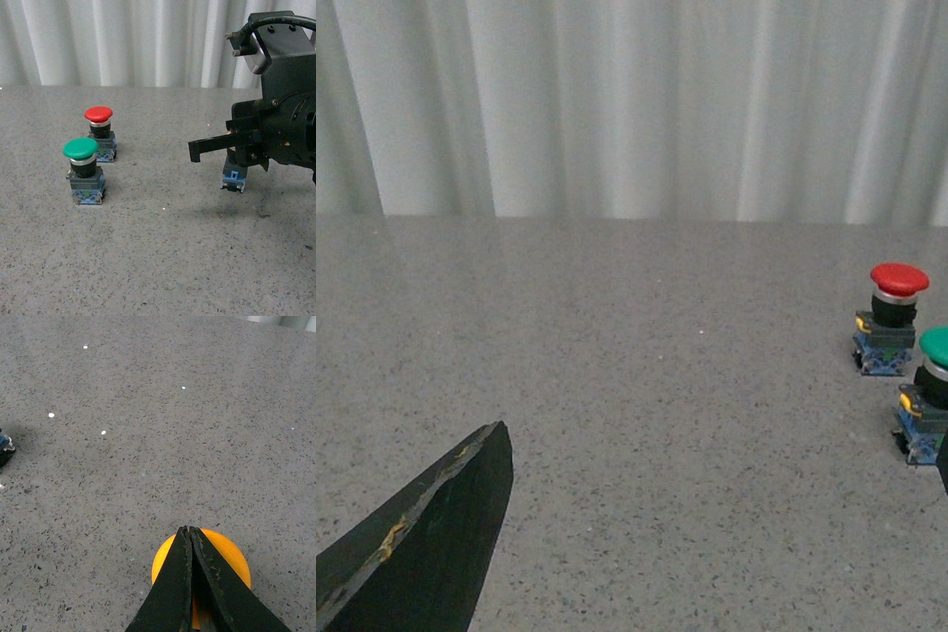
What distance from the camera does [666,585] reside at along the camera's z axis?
0.771ft

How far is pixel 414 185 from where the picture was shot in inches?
27.64

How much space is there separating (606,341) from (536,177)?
0.344 m

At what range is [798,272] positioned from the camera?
533 millimetres

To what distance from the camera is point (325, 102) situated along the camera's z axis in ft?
2.239

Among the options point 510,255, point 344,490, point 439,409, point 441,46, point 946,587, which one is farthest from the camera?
point 441,46

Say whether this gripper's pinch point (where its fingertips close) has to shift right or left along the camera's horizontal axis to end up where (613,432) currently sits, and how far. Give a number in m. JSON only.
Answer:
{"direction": "left", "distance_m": 0.028}

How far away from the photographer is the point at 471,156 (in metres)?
0.692

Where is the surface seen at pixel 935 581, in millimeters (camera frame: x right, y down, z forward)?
(139, 122, 228)

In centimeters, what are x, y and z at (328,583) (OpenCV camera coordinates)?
(-3.5, 3.1, 6.3)

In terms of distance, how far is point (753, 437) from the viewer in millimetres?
318

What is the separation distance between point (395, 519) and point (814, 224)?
0.664 m

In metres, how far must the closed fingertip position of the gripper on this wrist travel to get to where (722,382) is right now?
0.273

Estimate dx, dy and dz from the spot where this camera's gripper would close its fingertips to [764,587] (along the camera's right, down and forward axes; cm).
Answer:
(4.2, 10.3, 13.1)

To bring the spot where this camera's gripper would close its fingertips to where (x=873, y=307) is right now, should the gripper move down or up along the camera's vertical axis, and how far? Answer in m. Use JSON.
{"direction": "up", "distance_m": 0.026}

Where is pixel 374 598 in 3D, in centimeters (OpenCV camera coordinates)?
(-3.0, 3.3, 6.3)

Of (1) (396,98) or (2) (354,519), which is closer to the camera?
(2) (354,519)

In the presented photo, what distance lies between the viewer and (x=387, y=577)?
0.065 metres

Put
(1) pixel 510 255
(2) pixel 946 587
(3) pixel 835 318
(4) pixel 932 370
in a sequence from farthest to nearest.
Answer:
(1) pixel 510 255 → (3) pixel 835 318 → (4) pixel 932 370 → (2) pixel 946 587

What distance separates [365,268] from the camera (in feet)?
1.854

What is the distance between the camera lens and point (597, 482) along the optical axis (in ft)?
0.954

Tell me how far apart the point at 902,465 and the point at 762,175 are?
0.436 metres

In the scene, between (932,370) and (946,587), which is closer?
(946,587)

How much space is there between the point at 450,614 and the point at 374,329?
0.415 m

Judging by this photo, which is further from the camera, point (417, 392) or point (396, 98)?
point (396, 98)

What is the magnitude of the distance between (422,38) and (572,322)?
424 mm

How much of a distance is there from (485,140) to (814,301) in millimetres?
439
